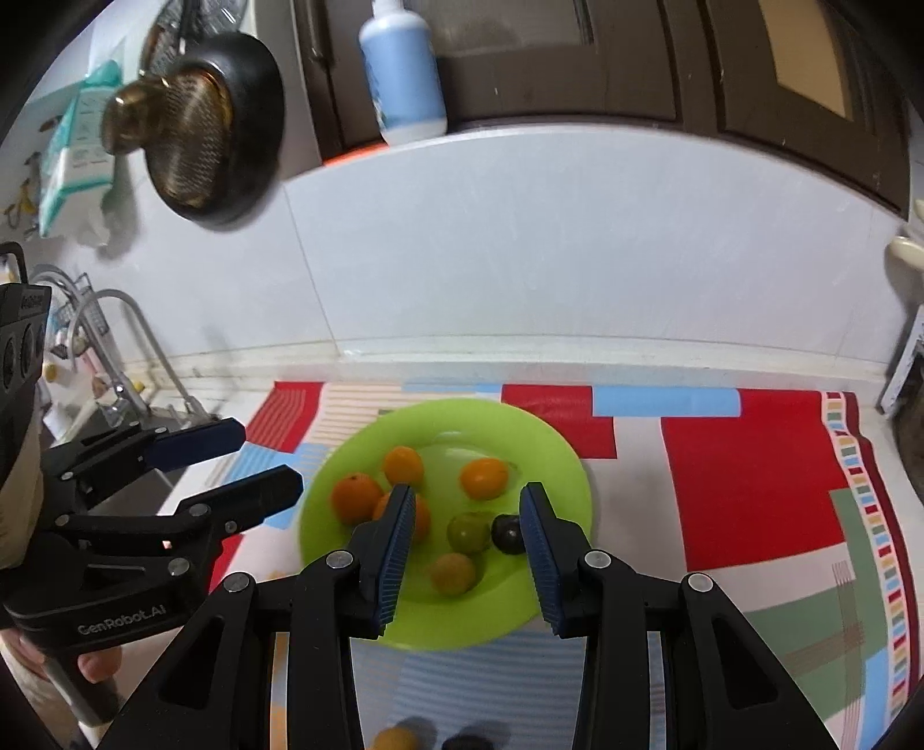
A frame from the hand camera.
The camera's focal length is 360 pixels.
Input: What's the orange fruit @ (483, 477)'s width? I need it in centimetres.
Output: 3.5
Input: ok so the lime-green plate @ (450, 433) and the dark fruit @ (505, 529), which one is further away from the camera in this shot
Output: lime-green plate
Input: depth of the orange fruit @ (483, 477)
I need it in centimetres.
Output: 24.9
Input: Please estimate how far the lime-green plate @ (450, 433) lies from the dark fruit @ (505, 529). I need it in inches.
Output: 4.6
